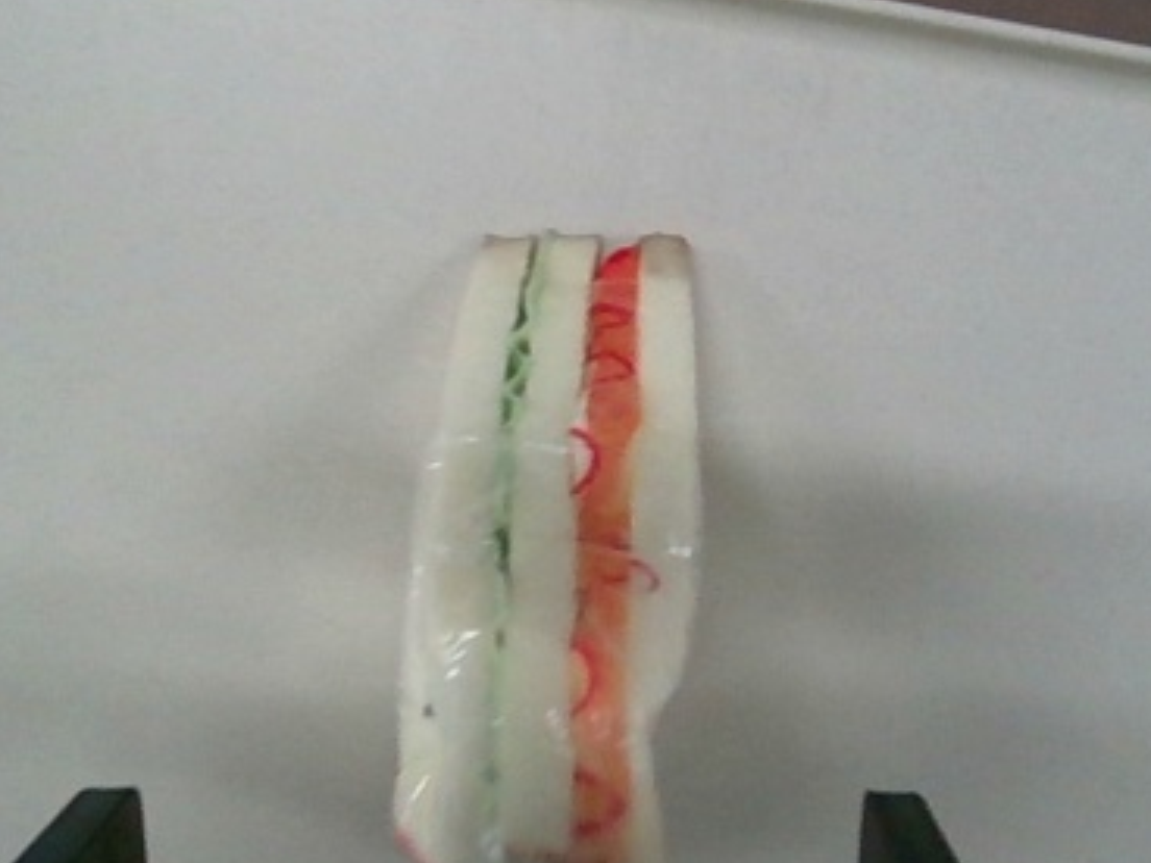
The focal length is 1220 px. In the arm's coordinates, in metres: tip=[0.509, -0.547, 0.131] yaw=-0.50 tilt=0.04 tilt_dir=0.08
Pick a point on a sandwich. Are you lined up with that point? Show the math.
Sandwich: pixel (548, 595)
Where the gripper would land: (522, 675)
Gap right in the image ≈ 0.005 m
Gap up in the image ≈ 0.013 m
Image right, in the arm's axes = (cos(yaw), sin(yaw)) = (cos(-0.50), sin(-0.50)) = (0.878, -0.479)
Image up, in the arm's axes = (-sin(yaw), cos(yaw)) = (0.479, 0.878)
Move = gap right × image right + gap up × image up = 0.005 × (0.878, -0.479) + 0.013 × (0.479, 0.878) = (0.011, 0.009) m
New position = tip + move = (0.509, -0.547) + (0.011, 0.009) = (0.520, -0.538) m
Distance to move = √(0.011² + 0.009²) = 0.014 m
Lined up (within 0.02 m)? 0.014 < 0.02, so yes
